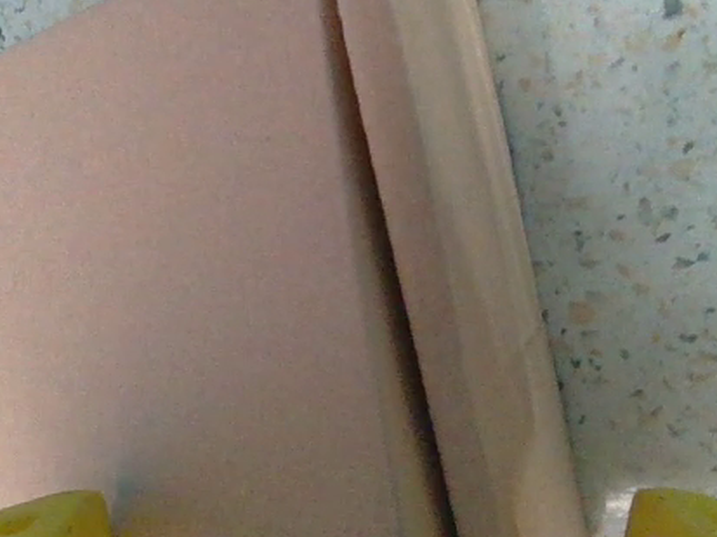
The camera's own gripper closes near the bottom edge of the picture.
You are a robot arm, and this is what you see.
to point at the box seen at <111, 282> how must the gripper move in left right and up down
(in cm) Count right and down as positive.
-3, -3
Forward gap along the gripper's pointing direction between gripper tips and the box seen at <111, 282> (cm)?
1
